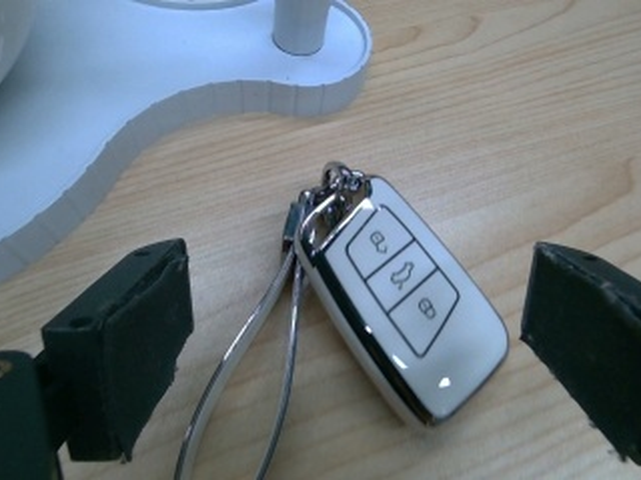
(1) Determine the vector, in millimeters, from the camera's origin to the white car key fob, with components along x right, y up, z backward.
Solution: 26, -20, -114
